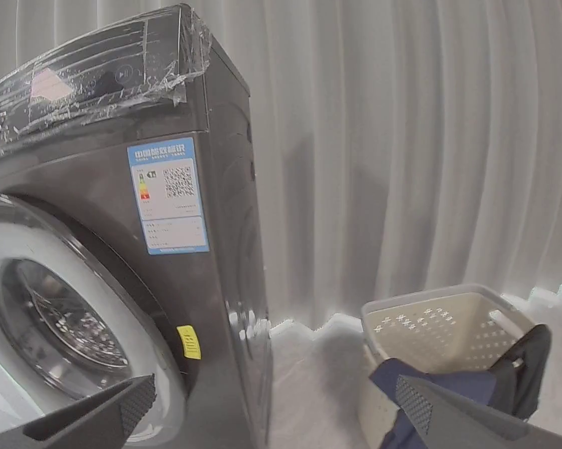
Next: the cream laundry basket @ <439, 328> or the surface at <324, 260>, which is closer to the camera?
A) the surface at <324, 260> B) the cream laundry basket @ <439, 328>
B
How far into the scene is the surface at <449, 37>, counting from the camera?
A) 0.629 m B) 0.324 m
A
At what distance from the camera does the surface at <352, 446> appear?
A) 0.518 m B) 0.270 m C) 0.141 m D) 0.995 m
A
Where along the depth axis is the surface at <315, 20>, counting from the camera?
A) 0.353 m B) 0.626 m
B
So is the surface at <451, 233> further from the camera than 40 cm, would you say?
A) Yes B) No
A
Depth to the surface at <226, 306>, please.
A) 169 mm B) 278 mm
B
